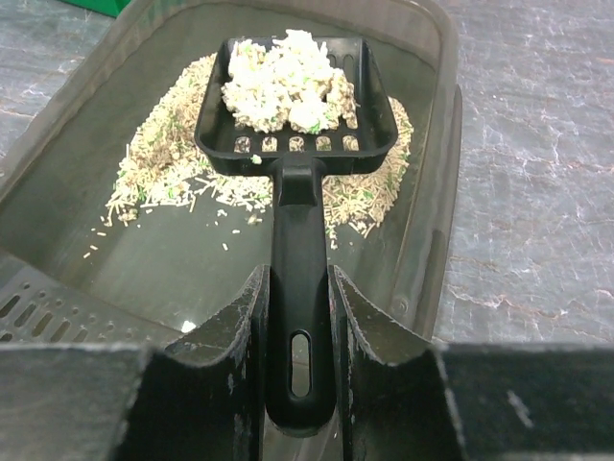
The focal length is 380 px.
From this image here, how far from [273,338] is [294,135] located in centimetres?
12.9

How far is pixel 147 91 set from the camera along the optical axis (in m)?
0.33

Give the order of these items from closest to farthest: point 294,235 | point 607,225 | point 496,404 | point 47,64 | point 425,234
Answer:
point 496,404 < point 294,235 < point 425,234 < point 607,225 < point 47,64

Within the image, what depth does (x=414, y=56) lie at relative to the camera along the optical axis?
288mm

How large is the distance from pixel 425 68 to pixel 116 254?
271mm

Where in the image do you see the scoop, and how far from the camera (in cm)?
(292, 211), 15.4 cm

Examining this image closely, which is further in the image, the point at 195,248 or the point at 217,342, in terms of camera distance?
the point at 195,248

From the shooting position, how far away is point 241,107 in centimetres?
21.8

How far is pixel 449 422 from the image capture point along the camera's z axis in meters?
0.04

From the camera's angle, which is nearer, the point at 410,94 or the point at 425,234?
the point at 425,234

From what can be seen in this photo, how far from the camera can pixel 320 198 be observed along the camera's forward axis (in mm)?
160

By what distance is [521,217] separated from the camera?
1.038 ft

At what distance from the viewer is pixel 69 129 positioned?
0.810ft

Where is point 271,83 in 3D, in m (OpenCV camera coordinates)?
(-0.020, -0.087, 0.219)

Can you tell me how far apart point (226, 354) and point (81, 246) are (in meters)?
0.25

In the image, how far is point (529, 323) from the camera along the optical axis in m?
0.27

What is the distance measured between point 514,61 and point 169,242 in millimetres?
417

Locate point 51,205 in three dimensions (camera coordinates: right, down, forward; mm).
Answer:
(-176, -18, 258)
